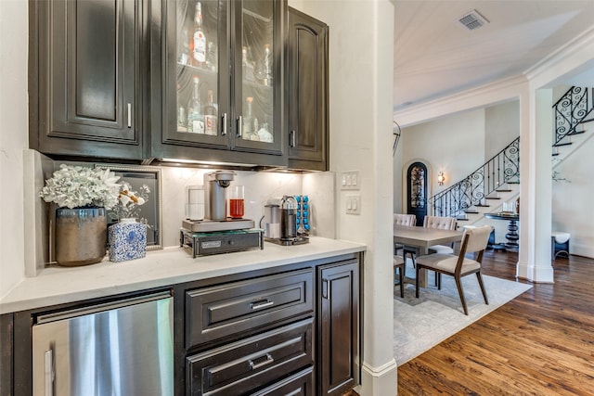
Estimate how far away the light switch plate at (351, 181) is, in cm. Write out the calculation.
Edge pixels: (340, 180), (360, 180)
Actual size ≈ 14.3 cm
Size in pixels = 360 − 340 = 20 px
Focal length ≈ 270 px
Distance from the camera = focal length × actual size ÷ size in pixels = 270 × 14.3 ÷ 20 = 193.1 cm
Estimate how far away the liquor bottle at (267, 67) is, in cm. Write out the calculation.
Edge pixels: (269, 44), (267, 86)
Actual size ≈ 26.7 cm
Size in pixels = √((269 − 267)² + (86 − 44)²) = 42 px
Distance from the camera = focal length × actual size ÷ size in pixels = 270 × 26.7 ÷ 42 = 171.6 cm
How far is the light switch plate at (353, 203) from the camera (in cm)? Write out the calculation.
Edge pixels: (353, 194), (353, 214)
Actual size ≈ 13.8 cm
Size in pixels = 214 − 194 = 20 px
Distance from the camera = focal length × actual size ÷ size in pixels = 270 × 13.8 ÷ 20 = 186.3 cm
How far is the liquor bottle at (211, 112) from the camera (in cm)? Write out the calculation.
Edge pixels: (210, 89), (210, 135)
Actual size ≈ 26.0 cm
Size in pixels = 135 − 89 = 46 px
Distance from the camera = focal length × actual size ÷ size in pixels = 270 × 26.0 ÷ 46 = 152.6 cm
